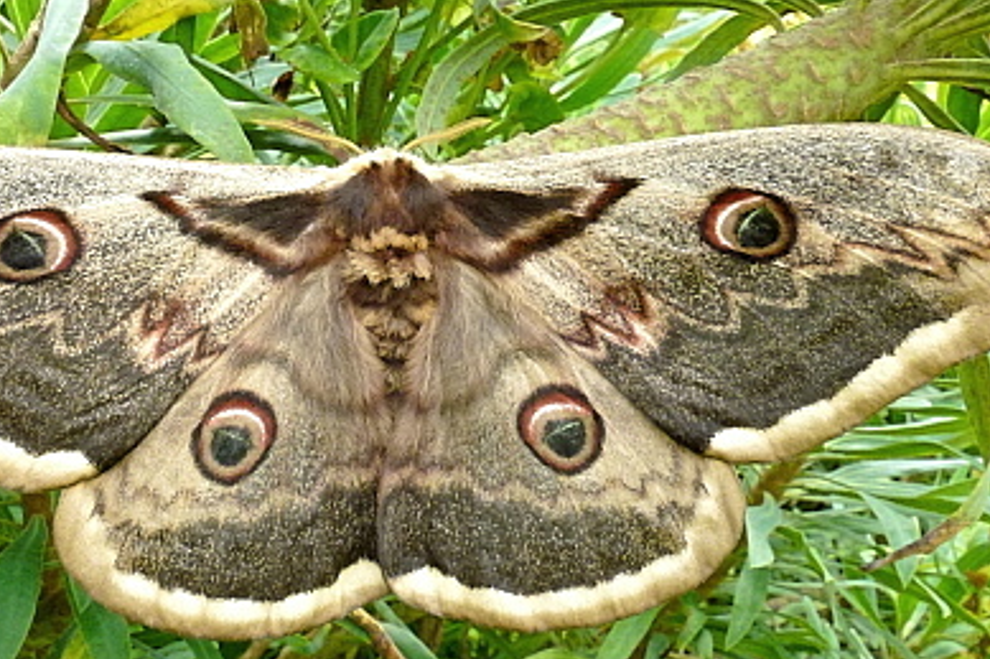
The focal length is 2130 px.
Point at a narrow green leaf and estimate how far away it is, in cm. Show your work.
Position in the image: (553, 13)
Edge pixels: (426, 82), (767, 6)
Apparent size = √((767 - 426)² + (82 - 6)²) = 349 px
Real size ≈ 4.3 cm
Distance = focal length × real size / apparent size = 2130 × 4.3 / 349 = 26.2 cm
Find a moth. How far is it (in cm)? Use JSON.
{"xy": [390, 349], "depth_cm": 23.5}
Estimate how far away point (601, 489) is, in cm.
22.7
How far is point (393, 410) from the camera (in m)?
0.23
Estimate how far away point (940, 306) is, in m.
0.21
